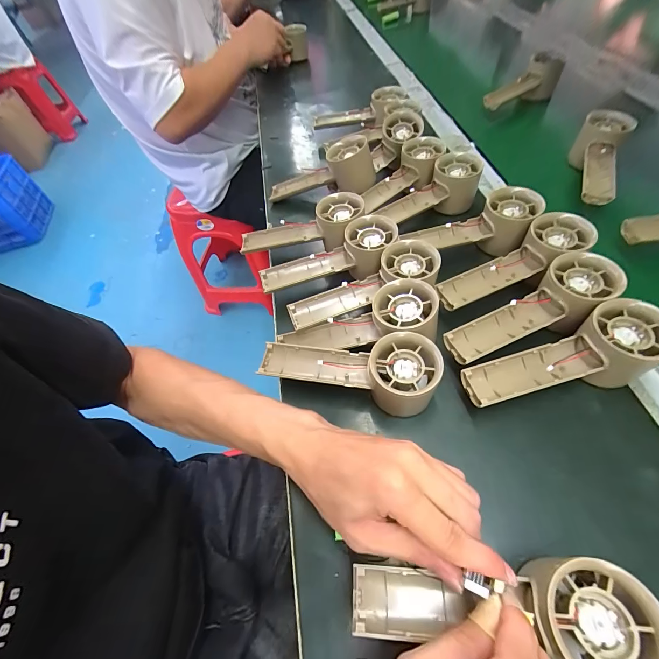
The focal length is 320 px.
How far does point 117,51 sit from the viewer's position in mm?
565

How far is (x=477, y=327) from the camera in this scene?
0.979ft

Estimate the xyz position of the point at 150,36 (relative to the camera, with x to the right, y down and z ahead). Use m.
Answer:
(-0.317, -0.518, 0.567)

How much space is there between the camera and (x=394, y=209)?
1.356ft

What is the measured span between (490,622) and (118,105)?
1058mm

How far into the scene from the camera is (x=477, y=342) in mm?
296

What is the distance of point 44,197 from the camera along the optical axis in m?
2.028

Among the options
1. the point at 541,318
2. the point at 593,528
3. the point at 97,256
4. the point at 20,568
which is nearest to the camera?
the point at 20,568

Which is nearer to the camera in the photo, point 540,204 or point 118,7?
point 540,204

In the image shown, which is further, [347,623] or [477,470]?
[477,470]

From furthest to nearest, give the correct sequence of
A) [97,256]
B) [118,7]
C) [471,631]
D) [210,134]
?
[97,256], [210,134], [118,7], [471,631]

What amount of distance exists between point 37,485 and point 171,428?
0.107 m

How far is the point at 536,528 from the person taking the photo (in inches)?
8.91

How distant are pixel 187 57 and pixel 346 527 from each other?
92.8cm

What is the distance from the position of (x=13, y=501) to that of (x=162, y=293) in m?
1.807

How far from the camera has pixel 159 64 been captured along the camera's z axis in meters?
0.579

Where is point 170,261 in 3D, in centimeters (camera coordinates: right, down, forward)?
(-86.1, -37.0, 173.8)

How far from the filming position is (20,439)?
208 millimetres

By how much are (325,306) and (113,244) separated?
2.075 metres

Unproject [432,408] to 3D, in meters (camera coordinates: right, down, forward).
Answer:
(0.090, 0.069, 0.280)

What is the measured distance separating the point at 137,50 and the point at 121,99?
0.651 ft

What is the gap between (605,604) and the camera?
0.562 feet

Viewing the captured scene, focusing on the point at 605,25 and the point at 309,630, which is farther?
the point at 605,25
